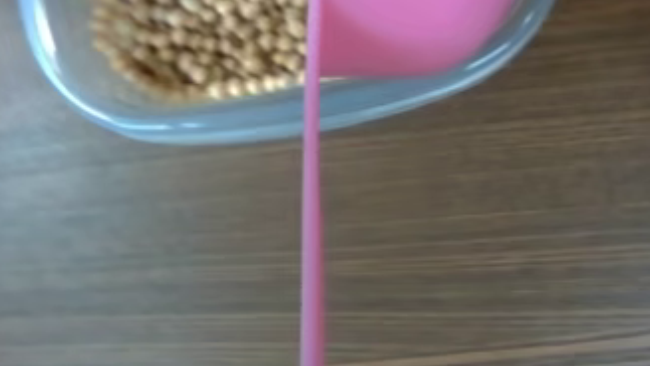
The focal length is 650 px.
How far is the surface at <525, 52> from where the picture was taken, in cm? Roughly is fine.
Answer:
25 cm
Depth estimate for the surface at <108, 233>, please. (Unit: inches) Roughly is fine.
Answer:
11 in
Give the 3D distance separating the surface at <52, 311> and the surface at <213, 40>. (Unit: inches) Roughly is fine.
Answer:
6 in
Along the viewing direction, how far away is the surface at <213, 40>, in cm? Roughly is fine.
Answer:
23 cm
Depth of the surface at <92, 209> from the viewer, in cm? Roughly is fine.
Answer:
28 cm
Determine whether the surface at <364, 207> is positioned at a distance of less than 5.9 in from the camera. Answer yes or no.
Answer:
No
